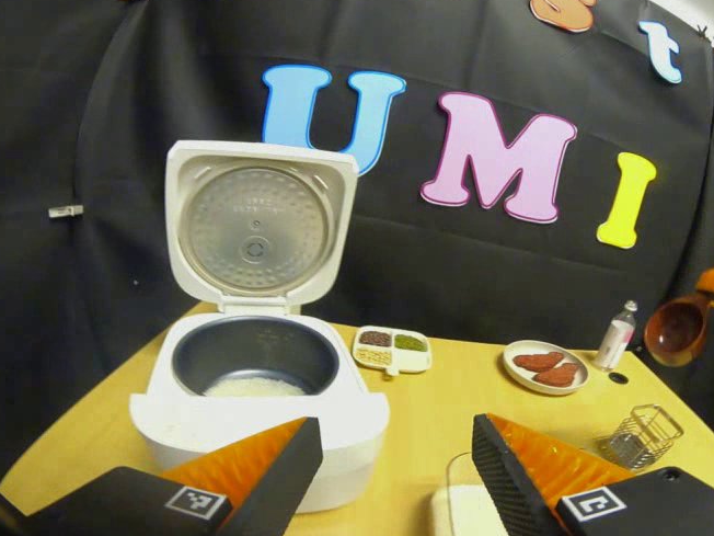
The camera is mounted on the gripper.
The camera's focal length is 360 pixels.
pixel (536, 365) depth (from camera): 0.665m.
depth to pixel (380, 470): 0.391m.
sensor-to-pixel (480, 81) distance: 0.675m.
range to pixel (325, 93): 0.699m.
